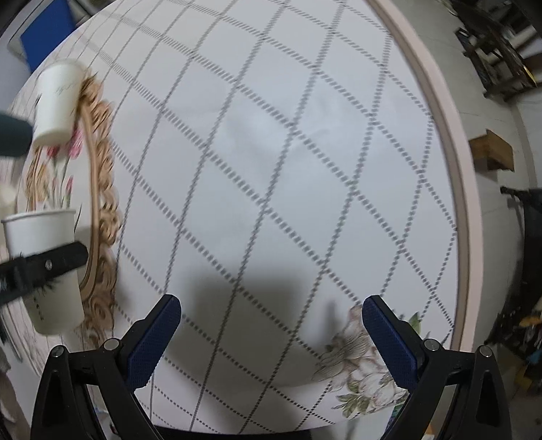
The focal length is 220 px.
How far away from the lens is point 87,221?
0.189m

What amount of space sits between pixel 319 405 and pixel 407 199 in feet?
0.820

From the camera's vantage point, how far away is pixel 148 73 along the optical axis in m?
0.181

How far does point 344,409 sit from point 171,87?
1.378ft

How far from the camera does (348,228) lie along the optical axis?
0.178 m

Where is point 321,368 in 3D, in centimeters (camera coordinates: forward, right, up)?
(18.5, 5.3, -15.3)

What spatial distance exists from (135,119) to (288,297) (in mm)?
236

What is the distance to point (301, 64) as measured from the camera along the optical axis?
0.571 ft

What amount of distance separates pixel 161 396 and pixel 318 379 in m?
0.204

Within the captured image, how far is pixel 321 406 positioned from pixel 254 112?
1.064ft

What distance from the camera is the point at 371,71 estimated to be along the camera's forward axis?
173 mm

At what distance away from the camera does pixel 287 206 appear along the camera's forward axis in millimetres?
180

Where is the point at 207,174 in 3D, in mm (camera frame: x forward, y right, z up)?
(180, -54, 39)

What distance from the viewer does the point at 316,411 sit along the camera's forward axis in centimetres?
18.8

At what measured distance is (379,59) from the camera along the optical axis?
0.173m

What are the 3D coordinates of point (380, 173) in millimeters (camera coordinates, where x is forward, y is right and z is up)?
(175, 96, 42)

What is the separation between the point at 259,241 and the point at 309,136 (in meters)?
0.098

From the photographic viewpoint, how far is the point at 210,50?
17.9 centimetres
